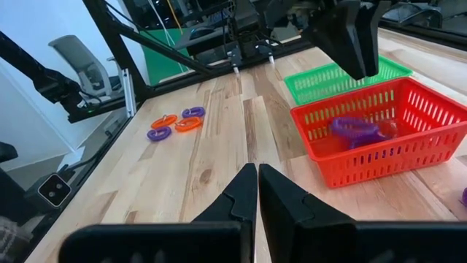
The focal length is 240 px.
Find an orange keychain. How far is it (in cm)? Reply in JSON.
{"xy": [188, 123], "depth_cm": 51.3}
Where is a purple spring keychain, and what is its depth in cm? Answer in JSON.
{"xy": [159, 134], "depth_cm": 51.7}
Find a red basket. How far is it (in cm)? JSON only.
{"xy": [428, 116], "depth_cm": 26.7}
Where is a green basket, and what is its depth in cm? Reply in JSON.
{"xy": [323, 82], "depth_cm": 40.0}
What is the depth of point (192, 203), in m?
0.316
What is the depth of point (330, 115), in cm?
32.6
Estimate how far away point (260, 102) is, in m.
0.499
